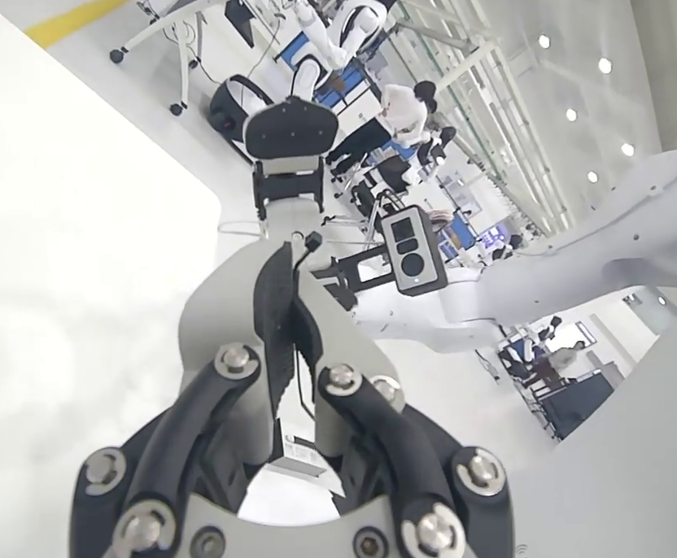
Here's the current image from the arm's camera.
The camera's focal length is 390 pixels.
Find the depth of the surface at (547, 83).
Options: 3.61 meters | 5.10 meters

5.10 meters

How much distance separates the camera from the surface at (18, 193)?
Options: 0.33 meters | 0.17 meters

0.33 meters

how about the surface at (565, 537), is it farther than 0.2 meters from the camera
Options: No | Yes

Yes

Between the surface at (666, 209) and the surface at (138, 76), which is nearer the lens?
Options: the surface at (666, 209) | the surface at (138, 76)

the surface at (666, 209)

